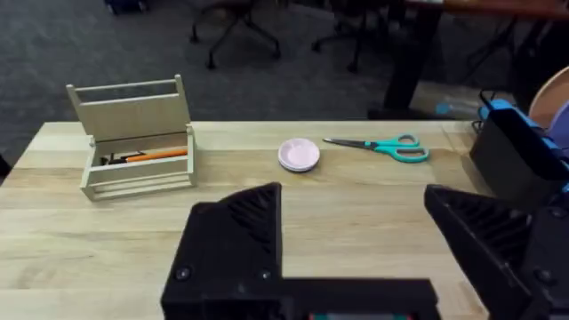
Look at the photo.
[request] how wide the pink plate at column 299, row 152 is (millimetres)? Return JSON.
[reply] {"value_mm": 80}
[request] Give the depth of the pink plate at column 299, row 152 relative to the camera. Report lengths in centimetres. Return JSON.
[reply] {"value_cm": 64.5}
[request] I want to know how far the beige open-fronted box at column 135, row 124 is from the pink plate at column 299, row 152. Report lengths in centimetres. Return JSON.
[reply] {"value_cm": 31.4}
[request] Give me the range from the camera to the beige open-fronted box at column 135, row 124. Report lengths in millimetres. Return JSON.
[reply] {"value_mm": 603}
